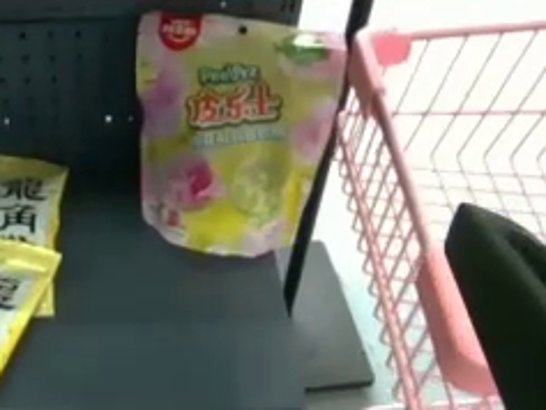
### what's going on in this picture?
a colorful candy-style pouch stands on a dark shelf near a couple of yellow packets, with a pink wire shopping cart off to the right.

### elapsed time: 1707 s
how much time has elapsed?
1707 s

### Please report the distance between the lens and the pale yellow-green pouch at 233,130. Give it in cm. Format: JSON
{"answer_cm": 64.7}

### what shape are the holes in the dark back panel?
small and round

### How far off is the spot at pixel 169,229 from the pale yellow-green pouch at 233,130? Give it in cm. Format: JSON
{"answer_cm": 11.3}

